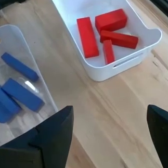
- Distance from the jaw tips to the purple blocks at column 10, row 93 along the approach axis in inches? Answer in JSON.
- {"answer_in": 7.0}
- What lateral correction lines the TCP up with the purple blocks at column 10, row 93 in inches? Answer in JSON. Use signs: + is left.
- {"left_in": 6.5}
